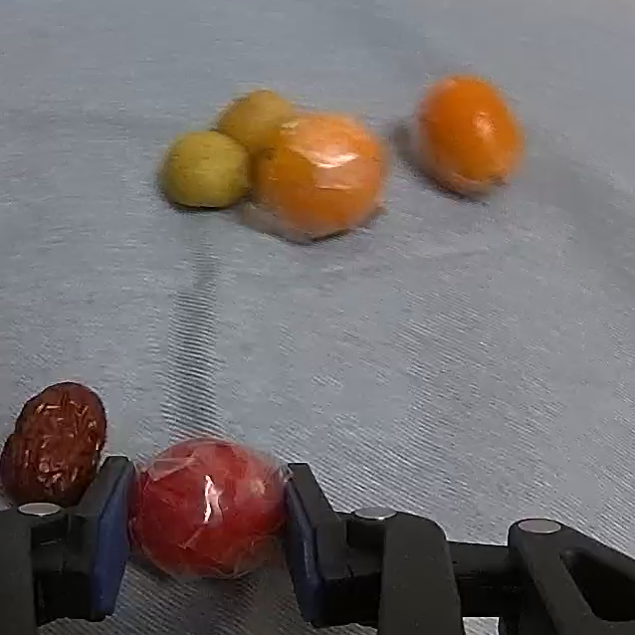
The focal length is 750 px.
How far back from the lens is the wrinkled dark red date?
Around 0.165m
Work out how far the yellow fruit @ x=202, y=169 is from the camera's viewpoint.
Around 0.231m
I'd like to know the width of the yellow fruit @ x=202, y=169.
Around 0.027m
